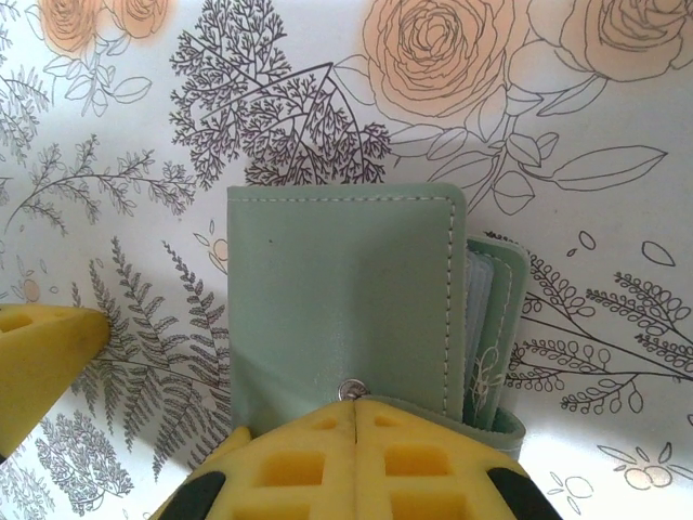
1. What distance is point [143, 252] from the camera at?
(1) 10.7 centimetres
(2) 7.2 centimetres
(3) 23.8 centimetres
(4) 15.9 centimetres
4
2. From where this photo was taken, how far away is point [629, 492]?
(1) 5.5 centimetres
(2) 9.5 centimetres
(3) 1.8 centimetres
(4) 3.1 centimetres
2
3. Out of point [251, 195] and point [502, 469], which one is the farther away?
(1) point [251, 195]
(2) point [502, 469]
1
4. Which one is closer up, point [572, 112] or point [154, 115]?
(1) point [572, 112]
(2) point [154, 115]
1
